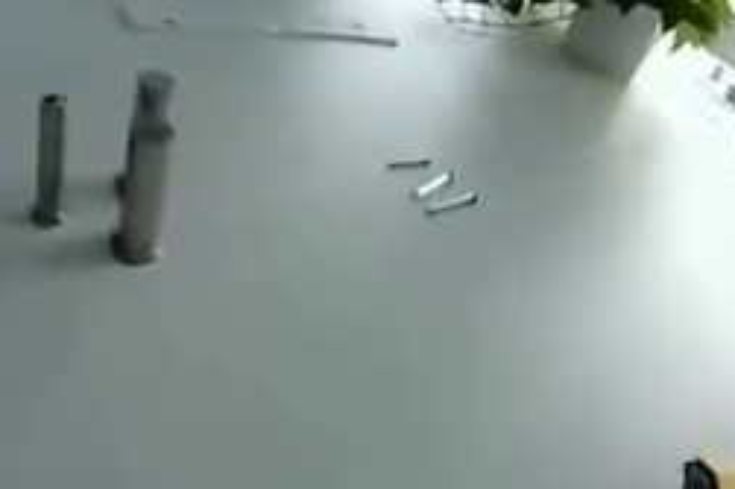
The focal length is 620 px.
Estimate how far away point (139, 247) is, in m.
0.273
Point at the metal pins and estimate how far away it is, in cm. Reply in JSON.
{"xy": [139, 174], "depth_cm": 25.2}
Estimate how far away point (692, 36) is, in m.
0.797
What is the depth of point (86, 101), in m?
0.378
